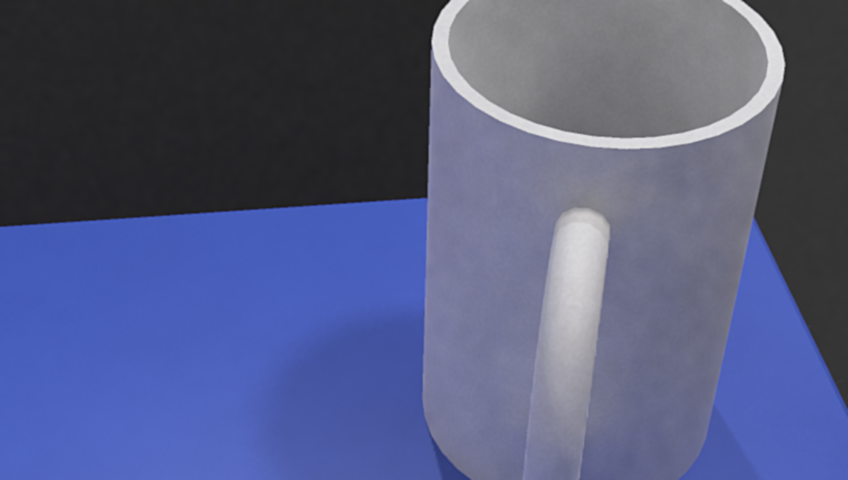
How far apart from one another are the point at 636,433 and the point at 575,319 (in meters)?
0.066

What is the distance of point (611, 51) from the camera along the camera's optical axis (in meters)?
0.309

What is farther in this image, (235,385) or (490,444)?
(235,385)

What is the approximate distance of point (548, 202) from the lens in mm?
259

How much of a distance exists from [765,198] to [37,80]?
3.714 feet

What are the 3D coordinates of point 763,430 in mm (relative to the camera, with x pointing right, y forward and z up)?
(78, 330, -44)

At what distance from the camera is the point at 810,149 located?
165.3 cm

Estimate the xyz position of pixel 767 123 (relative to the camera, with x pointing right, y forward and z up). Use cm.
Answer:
(6.3, 26.4, 2.1)

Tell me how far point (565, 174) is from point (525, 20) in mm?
59

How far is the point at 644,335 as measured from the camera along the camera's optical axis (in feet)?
0.913

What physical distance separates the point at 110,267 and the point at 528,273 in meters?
0.140

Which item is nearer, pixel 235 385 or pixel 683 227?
pixel 683 227

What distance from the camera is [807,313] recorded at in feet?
4.722

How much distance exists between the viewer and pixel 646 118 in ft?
1.039

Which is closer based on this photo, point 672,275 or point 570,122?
point 672,275

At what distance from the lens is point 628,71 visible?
31.1 cm

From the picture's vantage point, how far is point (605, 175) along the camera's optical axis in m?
0.252

